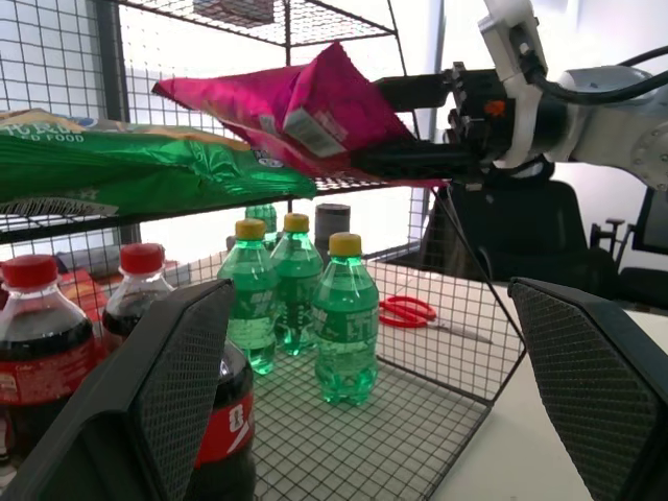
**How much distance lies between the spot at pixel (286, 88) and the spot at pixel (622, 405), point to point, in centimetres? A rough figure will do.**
Just about 22 cm.

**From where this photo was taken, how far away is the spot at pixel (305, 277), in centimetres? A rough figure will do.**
The camera is 43 cm from the spot at pixel (305, 277).

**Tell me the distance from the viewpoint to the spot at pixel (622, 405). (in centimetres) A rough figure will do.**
Roughly 6 cm from the viewpoint.

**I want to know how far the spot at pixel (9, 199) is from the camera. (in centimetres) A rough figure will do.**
Approximately 13 cm.

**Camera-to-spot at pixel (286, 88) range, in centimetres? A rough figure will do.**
About 24 cm from the camera.

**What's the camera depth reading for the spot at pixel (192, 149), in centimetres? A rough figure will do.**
Somewhere near 17 cm.

